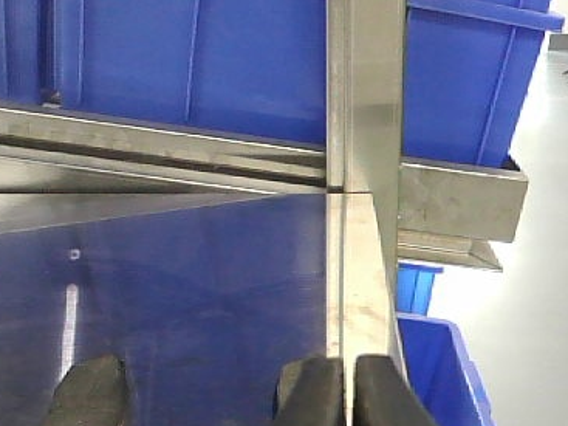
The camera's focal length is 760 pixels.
How far apart, point to point, are the point at x=349, y=28 and the point at x=550, y=324? In centimeters, please. Answer: 149.3
What depth would a depth sensor at the camera report for the point at x=257, y=41? In centimeters, please. Answer: 68.9
How far does the camera sit from the point at x=257, y=400? In centimeters, please. Answer: 38.2
